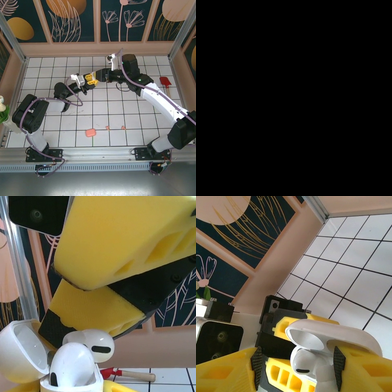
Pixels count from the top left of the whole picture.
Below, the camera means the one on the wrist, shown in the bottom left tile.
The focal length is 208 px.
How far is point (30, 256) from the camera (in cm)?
78.1
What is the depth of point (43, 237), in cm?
74.5
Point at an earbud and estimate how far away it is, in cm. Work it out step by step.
Location: (92, 341)
Opposite edges: (71, 331), (112, 353)
Apparent span = sqrt((112 - 71)^2 + (353 - 331)^2) = 47 px
Real span ≈ 2.2 cm
Distance = focal length * real span / apparent span = 208 * 2.2 / 47 = 9.7 cm
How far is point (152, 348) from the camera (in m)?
0.686
